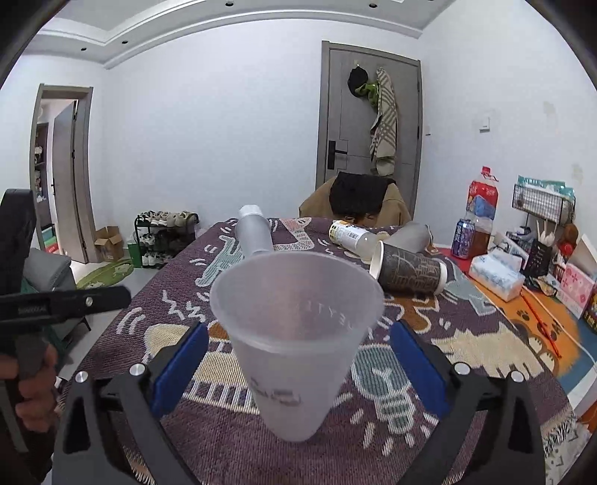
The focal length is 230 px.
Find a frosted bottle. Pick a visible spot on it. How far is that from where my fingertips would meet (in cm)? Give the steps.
Where the fingertips would meet: pixel (300, 319), depth ≈ 12.9 cm
Frosted bottle: pixel (253, 232), depth ≈ 47.8 cm
Ahead = object depth - fingertip depth = 47.8 - 12.9 = 34.9 cm
Right of the fingertips ≈ -9.5 cm
Down from the fingertips ≈ -8.5 cm
Straight-line distance = sqrt(ahead^2 + right^2 + down^2) = sqrt(34.9^2 + (-9.5)^2 + (-8.5)^2) = 37.2 cm
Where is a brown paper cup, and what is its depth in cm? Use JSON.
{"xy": [410, 270], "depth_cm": 35.5}
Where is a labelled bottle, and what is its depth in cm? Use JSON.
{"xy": [350, 234], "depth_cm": 54.0}
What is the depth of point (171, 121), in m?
1.590
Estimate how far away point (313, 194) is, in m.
1.231
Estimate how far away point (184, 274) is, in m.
0.391
